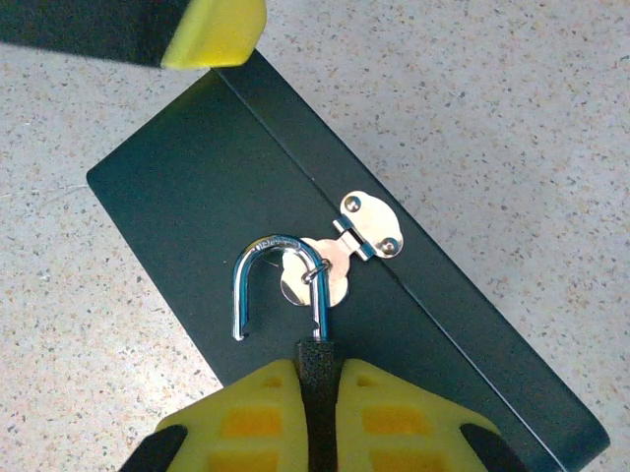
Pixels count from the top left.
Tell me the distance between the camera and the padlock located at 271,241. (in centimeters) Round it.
11

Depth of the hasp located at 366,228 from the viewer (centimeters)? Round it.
11

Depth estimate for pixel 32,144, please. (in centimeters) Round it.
29

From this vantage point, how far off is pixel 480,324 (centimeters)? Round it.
11

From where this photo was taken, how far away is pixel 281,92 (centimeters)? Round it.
12

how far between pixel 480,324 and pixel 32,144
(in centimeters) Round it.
33

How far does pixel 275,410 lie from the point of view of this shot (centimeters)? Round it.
7

